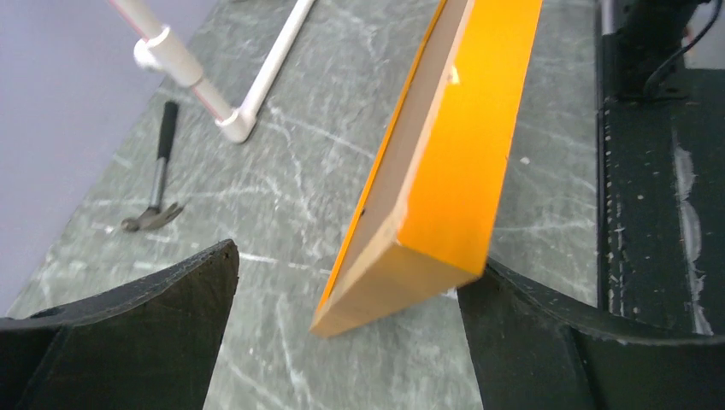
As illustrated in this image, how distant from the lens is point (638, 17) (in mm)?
420

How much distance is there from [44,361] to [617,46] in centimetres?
58.6

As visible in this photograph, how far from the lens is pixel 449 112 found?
84 mm

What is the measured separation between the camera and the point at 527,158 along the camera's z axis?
42.1 cm

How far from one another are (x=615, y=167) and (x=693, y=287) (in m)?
0.135

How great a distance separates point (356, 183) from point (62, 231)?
1.498ft

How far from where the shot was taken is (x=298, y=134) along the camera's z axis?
1.731ft

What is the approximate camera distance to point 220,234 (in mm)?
475

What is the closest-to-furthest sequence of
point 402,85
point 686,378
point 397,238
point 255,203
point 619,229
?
point 686,378 → point 397,238 → point 619,229 → point 255,203 → point 402,85

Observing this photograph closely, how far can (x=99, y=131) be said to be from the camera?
0.588 meters

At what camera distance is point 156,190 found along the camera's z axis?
53.1 centimetres

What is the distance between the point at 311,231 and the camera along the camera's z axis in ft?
1.453

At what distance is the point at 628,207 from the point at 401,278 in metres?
0.379

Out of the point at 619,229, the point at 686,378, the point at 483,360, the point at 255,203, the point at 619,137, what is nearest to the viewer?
the point at 686,378

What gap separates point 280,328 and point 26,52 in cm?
50.2

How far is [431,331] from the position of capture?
0.356 metres

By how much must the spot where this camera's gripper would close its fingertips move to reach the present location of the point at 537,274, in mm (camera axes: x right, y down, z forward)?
(178, 48, 209)

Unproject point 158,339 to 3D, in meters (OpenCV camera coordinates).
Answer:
(-0.050, 0.033, 0.091)

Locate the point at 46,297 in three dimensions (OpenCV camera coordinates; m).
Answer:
(-0.426, 0.122, 0.493)

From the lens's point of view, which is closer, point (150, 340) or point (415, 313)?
point (150, 340)

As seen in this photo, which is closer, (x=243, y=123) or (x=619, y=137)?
(x=619, y=137)

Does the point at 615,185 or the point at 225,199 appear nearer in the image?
the point at 615,185

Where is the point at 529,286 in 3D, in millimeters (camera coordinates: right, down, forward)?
(46, 22, 101)

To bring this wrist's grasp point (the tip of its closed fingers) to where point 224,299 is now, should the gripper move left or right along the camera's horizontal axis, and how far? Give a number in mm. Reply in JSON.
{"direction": "left", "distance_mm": 44}

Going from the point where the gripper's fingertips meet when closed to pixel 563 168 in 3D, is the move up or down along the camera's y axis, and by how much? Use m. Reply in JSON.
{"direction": "up", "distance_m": 0.060}

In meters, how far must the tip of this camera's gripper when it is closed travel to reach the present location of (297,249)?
0.297

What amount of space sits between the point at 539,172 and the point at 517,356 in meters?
0.365
